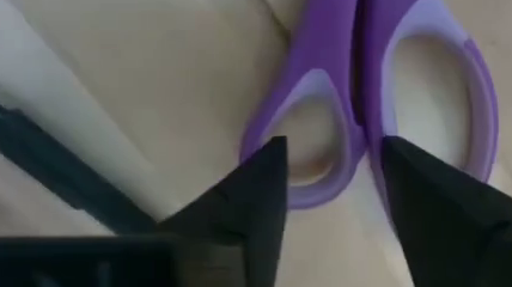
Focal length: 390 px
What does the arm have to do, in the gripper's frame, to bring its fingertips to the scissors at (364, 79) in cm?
Right: 0.4 centimeters, up: 2.3 centimeters, forward: 0.2 centimeters.
